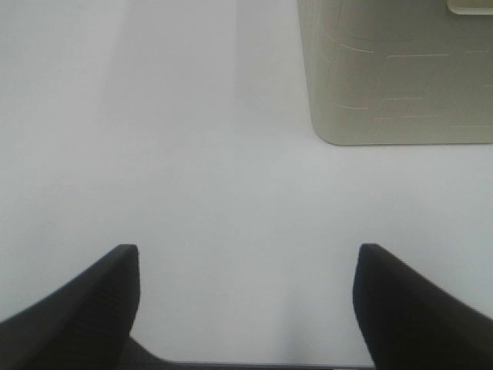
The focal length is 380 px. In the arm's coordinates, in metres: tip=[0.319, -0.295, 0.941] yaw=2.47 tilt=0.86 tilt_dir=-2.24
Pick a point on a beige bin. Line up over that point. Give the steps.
Beige bin: at (393, 69)
Going straight down, the gripper lands at: (240, 340)
Error right in the image ≈ 0.121 m
Error up in the image ≈ 0.190 m
Image right, in the arm's axes = (cos(yaw), sin(yaw)) = (cos(2.47), sin(2.47)) = (-0.783, 0.622)
Image up, in the arm's axes = (-sin(yaw), cos(yaw)) = (-0.622, -0.783)
Move = error right × image right + error up × image up = 0.121 × (-0.783, 0.622) + 0.190 × (-0.622, -0.783) = (-0.213, -0.074) m
New position = tip + move = (0.319, -0.295) + (-0.213, -0.074) = (0.106, -0.369) m
Distance to move = √((-0.213)² + (-0.074)²) = 0.225 m
Already lined up (within 0.02 m)? 0.225 ≥ 0.02, so no
